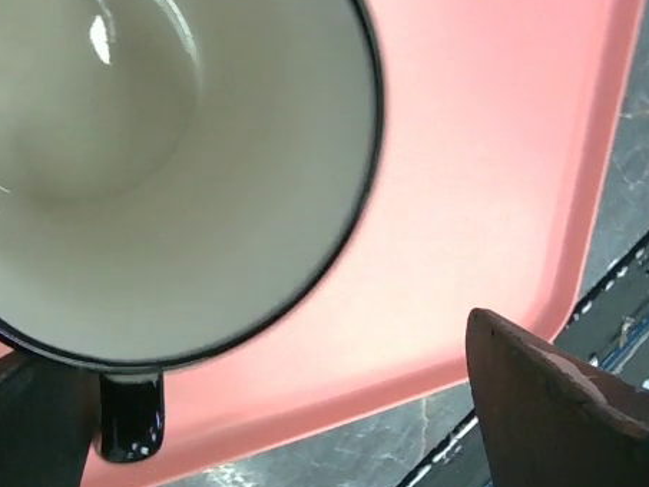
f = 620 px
(1) Check if point (x=178, y=88) is closer to camera than point (x=555, y=118).
A: No
B: Yes
Solution: B: Yes
(2) Are the camera and point (x=605, y=282) separated by more than 53 centimetres?
A: Yes
B: No
Solution: B: No
(3) How much farther from the camera is point (x=493, y=360) than point (x=27, y=324)?
A: 7 centimetres
B: 3 centimetres
C: 5 centimetres
Solution: B: 3 centimetres
(4) Depth estimate for point (x=26, y=145), please.
A: 16 centimetres
B: 30 centimetres
Solution: A: 16 centimetres
(5) How far apart, point to point, are point (x=27, y=324) and point (x=26, y=145)?
A: 16 centimetres
B: 2 centimetres
C: 4 centimetres
D: 8 centimetres
Solution: D: 8 centimetres
(6) point (x=497, y=238) further than 50 centimetres from cam
A: No
B: Yes
Solution: A: No
(7) How far is point (x=555, y=118) to point (x=178, y=88)?
A: 28 centimetres
B: 20 centimetres
Solution: B: 20 centimetres
(8) Q: distance between point (x=605, y=282) and point (x=497, y=238)?
A: 12 centimetres
B: 21 centimetres
Solution: A: 12 centimetres
